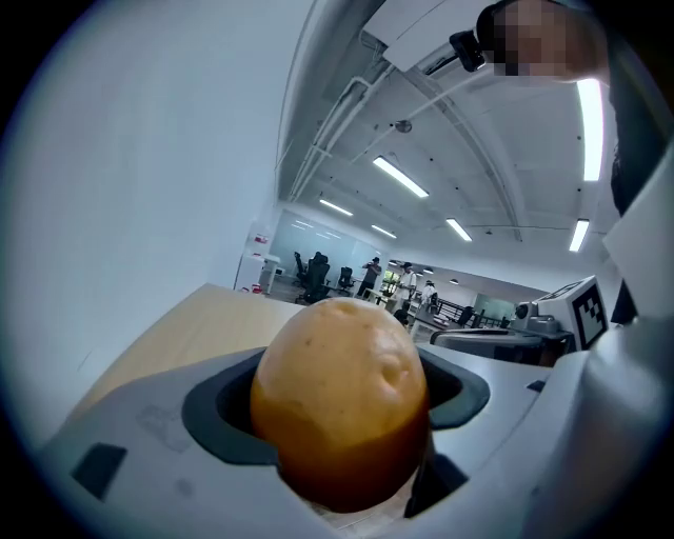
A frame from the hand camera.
(1) Could you work out the distance between the spot at pixel [400, 290] and the spot at pixel [438, 174] in feet? Tell me briefly.
Solution: roughly 9 ft
(2) Could you work out the distance between the spot at pixel [345, 247] and the spot at pixel [284, 138] in feet? Tell me briefly.
Solution: roughly 13 ft
(3) Could you work out the distance between the spot at pixel [249, 221] and the spot at pixel [430, 187] in feet? Tell me briefly.
Solution: roughly 13 ft
(4) Quick one: depth of the spot at pixel [438, 174] in feet? Tell me briefly.
Solution: Close to 9 ft.
(5) I'd like the distance from the camera to the spot at pixel [400, 290]. Answer in feet. Tell me briefly.
Solution: Depth: 12 ft.
